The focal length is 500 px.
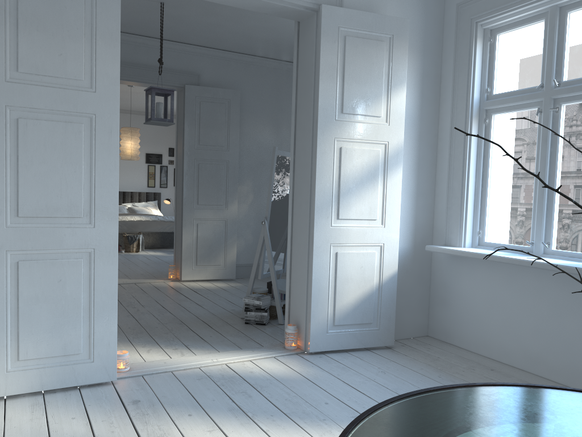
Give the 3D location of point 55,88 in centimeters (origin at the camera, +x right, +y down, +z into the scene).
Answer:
(-120, -71, 258)

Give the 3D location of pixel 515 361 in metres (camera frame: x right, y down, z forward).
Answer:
(1.49, 0.89, 3.36)

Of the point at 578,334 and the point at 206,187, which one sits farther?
the point at 206,187

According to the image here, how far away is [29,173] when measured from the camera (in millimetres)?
2552

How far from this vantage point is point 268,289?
15.3 ft

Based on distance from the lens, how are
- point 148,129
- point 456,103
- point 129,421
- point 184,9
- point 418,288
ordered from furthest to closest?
point 148,129 → point 184,9 → point 418,288 → point 456,103 → point 129,421

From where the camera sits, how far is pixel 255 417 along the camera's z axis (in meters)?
2.47

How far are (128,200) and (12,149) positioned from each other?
28.9ft

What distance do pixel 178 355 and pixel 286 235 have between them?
5.60 feet

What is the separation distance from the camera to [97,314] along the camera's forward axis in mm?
2759

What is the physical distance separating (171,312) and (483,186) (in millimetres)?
2831

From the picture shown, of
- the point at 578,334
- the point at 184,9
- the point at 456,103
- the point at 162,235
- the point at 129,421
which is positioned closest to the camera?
the point at 129,421

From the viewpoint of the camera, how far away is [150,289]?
18.2ft

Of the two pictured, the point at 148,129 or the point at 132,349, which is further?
the point at 148,129

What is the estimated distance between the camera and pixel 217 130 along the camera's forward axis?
6104 millimetres

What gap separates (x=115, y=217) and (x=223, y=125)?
3.57 metres

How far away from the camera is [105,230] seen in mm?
2749

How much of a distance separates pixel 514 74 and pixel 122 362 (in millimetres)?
3157

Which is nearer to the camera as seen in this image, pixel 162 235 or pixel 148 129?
pixel 162 235

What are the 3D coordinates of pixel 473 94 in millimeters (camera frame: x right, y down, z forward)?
(1303, -950, 3605)

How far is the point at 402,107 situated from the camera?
3561mm

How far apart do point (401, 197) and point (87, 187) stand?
2235mm

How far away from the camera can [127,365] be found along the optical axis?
301 centimetres
